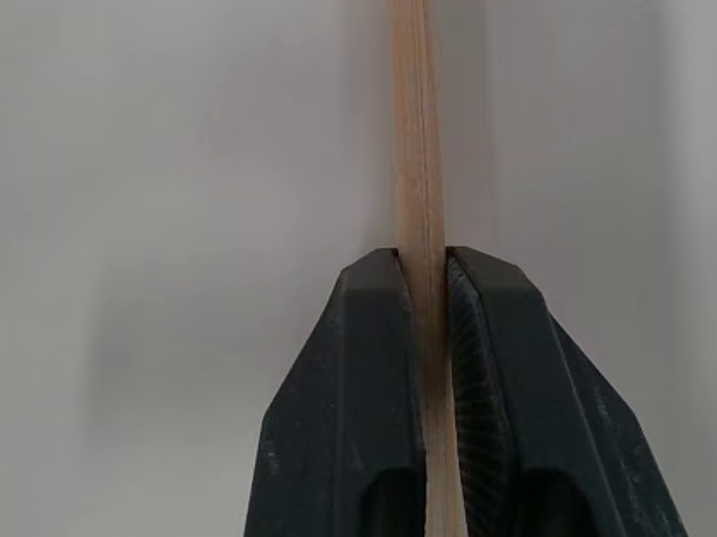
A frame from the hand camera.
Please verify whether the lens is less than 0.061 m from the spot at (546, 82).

No.

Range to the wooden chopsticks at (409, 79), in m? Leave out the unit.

0.103

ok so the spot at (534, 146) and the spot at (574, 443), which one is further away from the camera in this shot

spot at (534, 146)

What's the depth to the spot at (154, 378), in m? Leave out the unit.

0.100

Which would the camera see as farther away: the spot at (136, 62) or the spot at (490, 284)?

spot at (136, 62)

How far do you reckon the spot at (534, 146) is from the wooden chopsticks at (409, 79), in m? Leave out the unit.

0.023

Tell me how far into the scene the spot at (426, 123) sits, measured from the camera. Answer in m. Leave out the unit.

0.102

